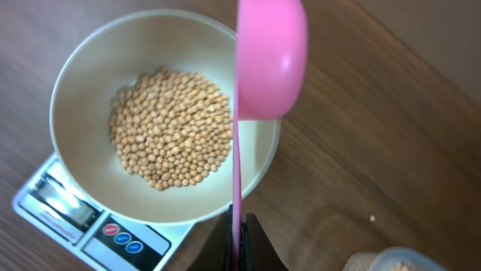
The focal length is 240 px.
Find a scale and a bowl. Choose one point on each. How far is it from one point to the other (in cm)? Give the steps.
Scale: at (117, 244), depth ≈ 23.5 cm
Bowl: at (177, 40), depth ≈ 22.4 cm
Difference across the image ≈ 20.3 cm
Depth difference = 23.5 - 22.4 = 1.1 cm
Total distance = √(difference across the image² + depth difference²) = √(20.3² + 1.1²) = 20.3 cm
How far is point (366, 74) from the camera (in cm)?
35.5
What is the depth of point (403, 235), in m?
0.32
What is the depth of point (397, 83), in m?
0.36
